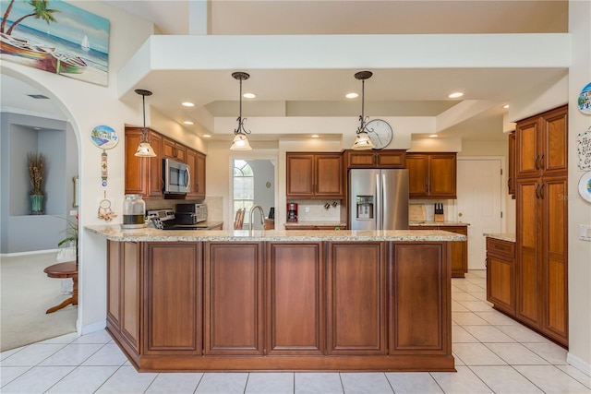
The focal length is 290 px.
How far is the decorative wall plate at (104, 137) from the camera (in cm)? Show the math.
Edges: (90, 137), (118, 137)
Actual span ≈ 29.1 cm
Span in the image = 118 - 90 = 28 px
Depth = focal length * actual span / span in the image = 290 * 29.1 / 28 = 301.4 cm
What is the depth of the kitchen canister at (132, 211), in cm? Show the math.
Edges: (134, 193), (133, 228)
Actual span ≈ 32.8 cm
Span in the image = sqrt((134 - 133)^2 + (228 - 193)^2) = 35 px
Depth = focal length * actual span / span in the image = 290 * 32.8 / 35 = 271.8 cm
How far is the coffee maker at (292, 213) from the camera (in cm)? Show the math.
Edges: (292, 202), (292, 222)
Actual span ≈ 34.1 cm
Span in the image = 222 - 202 = 20 px
Depth = focal length * actual span / span in the image = 290 * 34.1 / 20 = 494.4 cm
